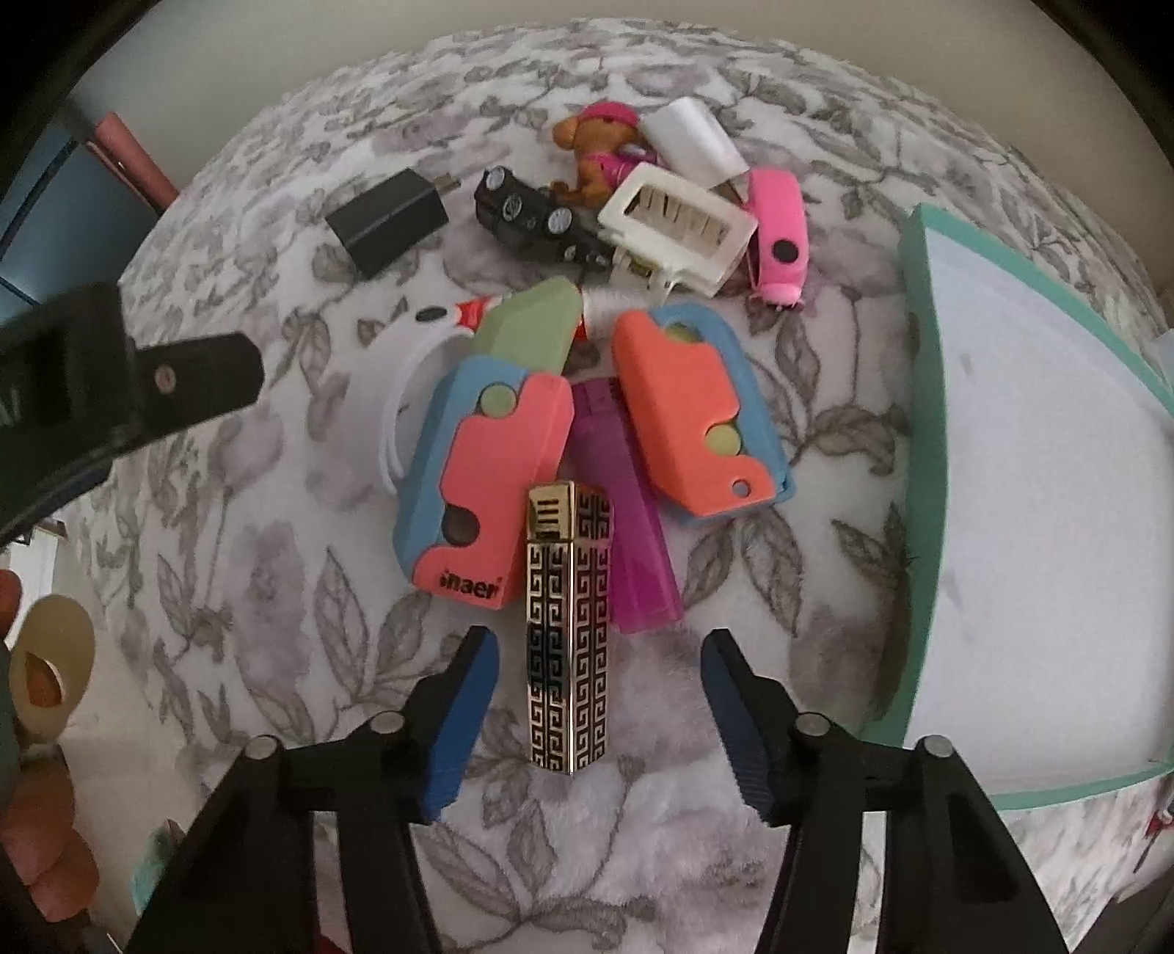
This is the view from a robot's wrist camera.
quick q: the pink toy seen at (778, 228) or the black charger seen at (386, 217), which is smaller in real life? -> pink toy
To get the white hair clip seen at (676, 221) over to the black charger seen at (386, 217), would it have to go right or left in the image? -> left
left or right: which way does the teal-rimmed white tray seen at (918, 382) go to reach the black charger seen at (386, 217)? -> left
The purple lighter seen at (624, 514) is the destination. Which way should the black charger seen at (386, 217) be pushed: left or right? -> right
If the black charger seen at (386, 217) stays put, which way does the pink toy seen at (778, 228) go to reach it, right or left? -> left
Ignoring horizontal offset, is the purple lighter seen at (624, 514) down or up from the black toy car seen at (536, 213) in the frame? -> down
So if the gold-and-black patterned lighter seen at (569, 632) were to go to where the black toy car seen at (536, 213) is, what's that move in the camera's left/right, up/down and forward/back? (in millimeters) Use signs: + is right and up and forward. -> (-15, 139, 26)
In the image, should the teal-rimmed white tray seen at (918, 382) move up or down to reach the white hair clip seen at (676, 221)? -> up
